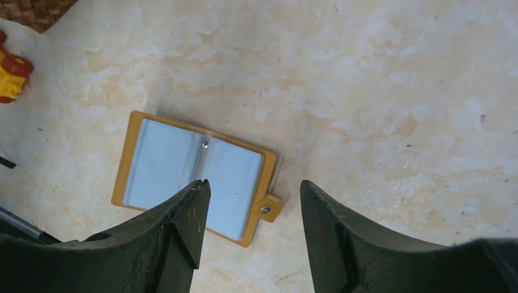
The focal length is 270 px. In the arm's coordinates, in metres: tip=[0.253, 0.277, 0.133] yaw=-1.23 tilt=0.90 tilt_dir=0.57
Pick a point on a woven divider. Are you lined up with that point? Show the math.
Woven divider: pixel (36, 13)
Where the gripper would land if lowered straight down: (286, 168)
Gap right in the image ≈ -0.290 m
Gap up in the image ≈ 0.175 m
Image right, in the arm's axes = (cos(yaw), sin(yaw)) = (cos(-1.23), sin(-1.23)) = (0.334, -0.942)
Image up, in the arm's axes = (-sin(yaw), cos(yaw)) = (0.942, 0.334)
Move = gap right × image right + gap up × image up = -0.290 × (0.334, -0.942) + 0.175 × (0.942, 0.334) = (0.068, 0.332) m
Goal = tip + move = (0.253, 0.277) + (0.068, 0.332) = (0.321, 0.609) m
Length of the move = √(0.068² + 0.332²) = 0.339 m
Lined up (within 0.02 m)? 0.339 ≥ 0.02, so no
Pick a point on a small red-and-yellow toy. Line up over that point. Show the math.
Small red-and-yellow toy: pixel (16, 67)
Where the gripper would land if lowered straight down: (286, 168)
Gap right in the image ≈ -0.337 m
Gap up in the image ≈ 0.117 m
Image right, in the arm's axes = (cos(yaw), sin(yaw)) = (cos(-1.23), sin(-1.23)) = (0.334, -0.942)
Image up, in the arm's axes = (-sin(yaw), cos(yaw)) = (0.942, 0.334)
Move = gap right × image right + gap up × image up = -0.337 × (0.334, -0.942) + 0.117 × (0.942, 0.334) = (-0.002, 0.357) m
Goal = tip + move = (0.253, 0.277) + (-0.002, 0.357) = (0.251, 0.634) m
Length of the move = √((-0.002)² + 0.357²) = 0.357 m
Already lined up (within 0.02 m)? 0.357 ≥ 0.02, so no
